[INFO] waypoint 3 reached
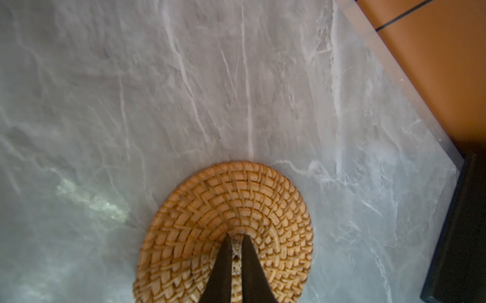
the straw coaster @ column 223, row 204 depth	9.6 cm.
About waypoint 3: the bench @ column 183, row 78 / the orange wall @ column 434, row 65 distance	23.4 cm.
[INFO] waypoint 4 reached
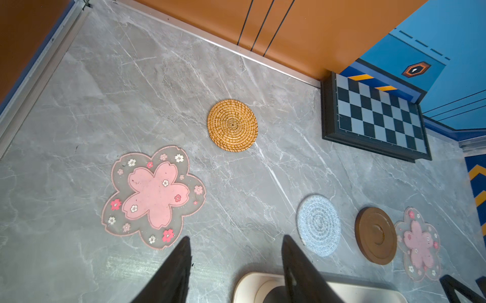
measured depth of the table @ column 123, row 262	24.9 cm.
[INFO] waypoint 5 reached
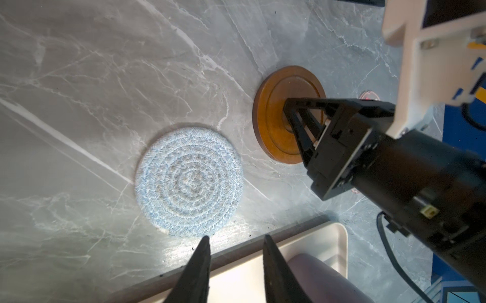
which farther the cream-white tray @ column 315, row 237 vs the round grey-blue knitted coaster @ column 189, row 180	The cream-white tray.
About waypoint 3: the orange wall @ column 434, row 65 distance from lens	16.4 cm.
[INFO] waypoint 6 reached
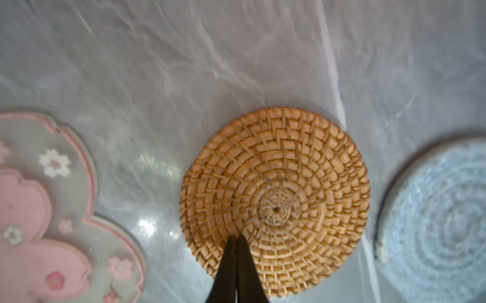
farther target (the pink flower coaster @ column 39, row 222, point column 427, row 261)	Point column 427, row 261.
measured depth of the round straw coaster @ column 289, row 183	9.4 cm.
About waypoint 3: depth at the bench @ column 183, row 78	9.3 cm.
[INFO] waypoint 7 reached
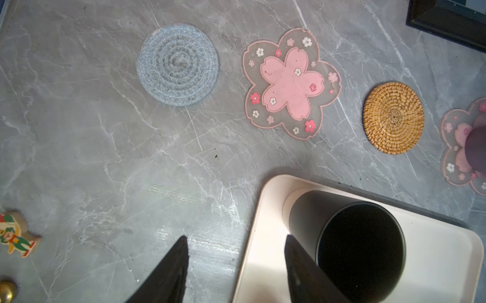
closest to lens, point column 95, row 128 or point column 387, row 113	Point column 95, row 128.
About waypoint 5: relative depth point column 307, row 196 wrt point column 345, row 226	-4.1 cm.
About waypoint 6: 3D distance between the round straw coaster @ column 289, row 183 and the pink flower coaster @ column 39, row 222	13.6 cm.
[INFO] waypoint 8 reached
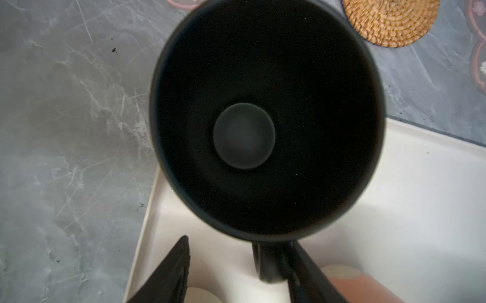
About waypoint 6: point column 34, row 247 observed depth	9.3 cm.
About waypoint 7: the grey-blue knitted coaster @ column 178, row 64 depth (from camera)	23.5 cm.
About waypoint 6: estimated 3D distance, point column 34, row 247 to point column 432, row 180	23.2 cm.
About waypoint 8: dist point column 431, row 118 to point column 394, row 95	4.7 cm.
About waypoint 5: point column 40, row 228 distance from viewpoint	13.2 cm.
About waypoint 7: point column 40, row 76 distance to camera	21.8 cm.
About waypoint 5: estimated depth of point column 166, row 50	15.5 cm.
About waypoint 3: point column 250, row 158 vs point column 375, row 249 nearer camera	Point column 250, row 158.
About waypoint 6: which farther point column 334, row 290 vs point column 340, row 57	Point column 334, row 290.
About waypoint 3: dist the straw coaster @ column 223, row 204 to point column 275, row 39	10.1 cm.
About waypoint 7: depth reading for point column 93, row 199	22.4 cm.
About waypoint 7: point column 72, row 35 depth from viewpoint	22.3 cm.
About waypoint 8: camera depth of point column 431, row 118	17.9 cm.
